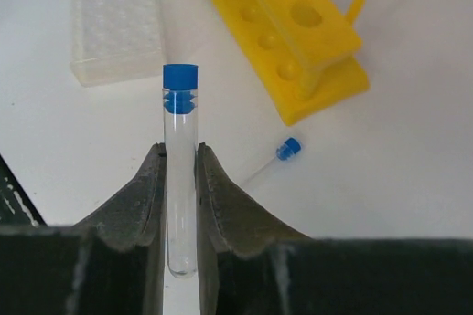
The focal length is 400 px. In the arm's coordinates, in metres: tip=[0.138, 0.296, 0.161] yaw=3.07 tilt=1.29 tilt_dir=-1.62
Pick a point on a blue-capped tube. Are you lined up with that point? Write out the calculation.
Blue-capped tube: pixel (179, 73)
Spot straight below the gripper: (182, 152)
Offset right in the picture ≈ 0.000 m
Offset up in the picture ≈ 0.021 m
Picture right, in the arm's axes = (cos(yaw), sin(yaw)) = (cos(3.07), sin(3.07)) = (-0.997, 0.072)
Picture up, in the arm's axes = (-sin(yaw), cos(yaw)) = (-0.072, -0.997)
Move = offset right × picture right + offset up × picture up = 0.000 × (-0.997, 0.072) + 0.021 × (-0.072, -0.997) = (-0.002, -0.021) m
New position = tip + move = (0.138, 0.296) + (-0.002, -0.021) = (0.136, 0.275) m
Distance to move = √((-0.002)² + (-0.021)²) = 0.021 m
Lined up (within 0.02 m)? 0.021 ≥ 0.02, so no
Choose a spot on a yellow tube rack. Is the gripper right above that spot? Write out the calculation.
Yellow tube rack: pixel (295, 35)
Spot straight below the gripper: (182, 152)
Offset right in the picture ≈ 0.065 m
Offset up in the picture ≈ 0.096 m
Picture right, in the arm's axes = (cos(yaw), sin(yaw)) = (cos(3.07), sin(3.07)) = (-0.997, 0.072)
Picture up, in the arm's axes = (-sin(yaw), cos(yaw)) = (-0.072, -0.997)
Move = offset right × picture right + offset up × picture up = 0.065 × (-0.997, 0.072) + 0.096 × (-0.072, -0.997) = (-0.072, -0.091) m
New position = tip + move = (0.138, 0.296) + (-0.072, -0.091) = (0.066, 0.205) m
Distance to move = √((-0.072)² + (-0.091)²) = 0.116 m
Lined up (within 0.02 m)? 0.116 ≥ 0.02, so no
